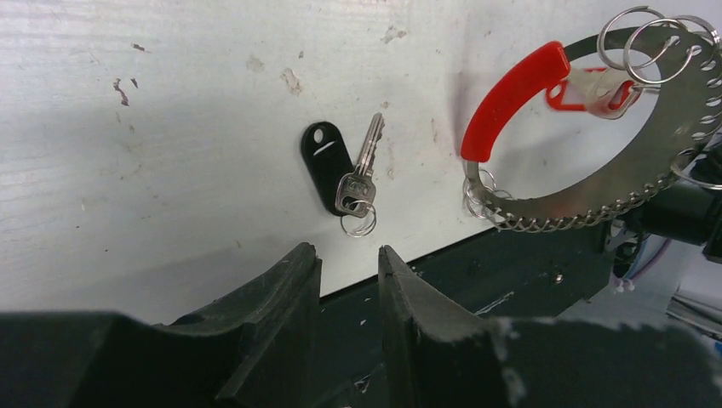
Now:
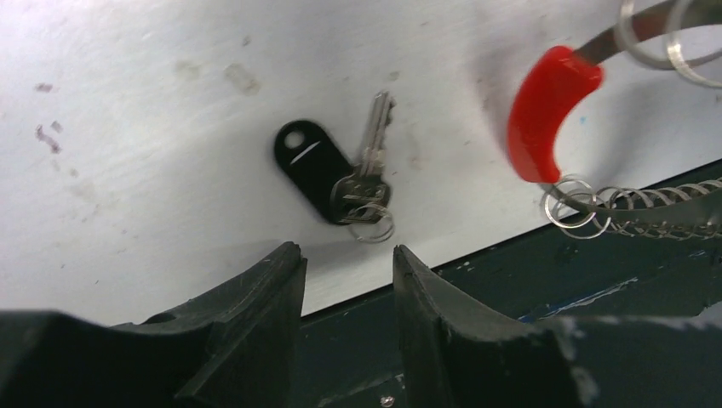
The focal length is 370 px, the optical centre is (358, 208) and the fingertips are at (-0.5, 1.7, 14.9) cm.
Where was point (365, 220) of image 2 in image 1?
[355, 213]
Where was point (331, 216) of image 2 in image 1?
[333, 205]
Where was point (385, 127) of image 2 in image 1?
[377, 140]
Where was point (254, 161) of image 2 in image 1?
[285, 148]
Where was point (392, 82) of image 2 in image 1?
[385, 108]
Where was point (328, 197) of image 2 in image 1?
[335, 188]
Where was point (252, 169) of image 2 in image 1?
[282, 154]
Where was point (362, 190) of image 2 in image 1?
[357, 187]
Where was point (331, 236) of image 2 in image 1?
[326, 226]
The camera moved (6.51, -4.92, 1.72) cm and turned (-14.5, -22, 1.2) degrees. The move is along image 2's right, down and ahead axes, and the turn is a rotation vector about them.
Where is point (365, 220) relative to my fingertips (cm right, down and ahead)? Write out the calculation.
In image 1: (355, 213)
Lens distortion: small
Corrected for the turn = (355, 213) rotated by (14.5, 22, -1.2) degrees = (506, 112)
Parallax in x = 506 - 365 = 141 px
Pixels from centre = 506 - 358 = 148 px
Depth = (focal length * move right - pixels from centre * move ahead) / parallax = (370 * 6.51 - 148 * 1.72) / 141 = (2408.7 - 254.56) / 141 = 2154.14 / 141 = 15.3 cm
Right of the camera = (x - centre x) * depth / focal length = (365 - 358) * 15.3 / 370 = 0.3 cm
Down from the camera = (y - centre y) * depth / focal length = (220 - 208) * 15.3 / 370 = 0.5 cm
Offset = (right, down, depth) - fingertips = (0.3, 0.5, 15.3) - (-0.5, 1.7, 14.9) = (0.8, -1.2, 0.4) cm
Between the fingers? maybe
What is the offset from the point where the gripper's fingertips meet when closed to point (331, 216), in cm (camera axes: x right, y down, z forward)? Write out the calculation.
In image 1: (333, 205)
Lens distortion: small
Corrected for the turn = (333, 205) rotated by (14.5, 22, -1.2) degrees = (481, 104)
Parallax in x = 481 - 331 = 150 px
Pixels from centre = 481 - 358 = 123 px
Depth = (focal length * move right - pixels from centre * move ahead) / parallax = (370 * 6.51 - 123 * 1.72) / 150 = (2408.7 - 211.56) / 150 = 2197.14 / 150 = 14.6 cm
Right of the camera = (x - centre x) * depth / focal length = (331 - 358) * 14.6 / 370 = -1.1 cm
Down from the camera = (y - centre y) * depth / focal length = (216 - 208) * 14.6 / 370 = 0.3 cm
Offset = (right, down, depth) - fingertips = (-1.1, 0.3, 14.6) - (-0.5, 1.7, 14.9) = (-0.6, -1.4, -0.3) cm
Between the fingers? maybe
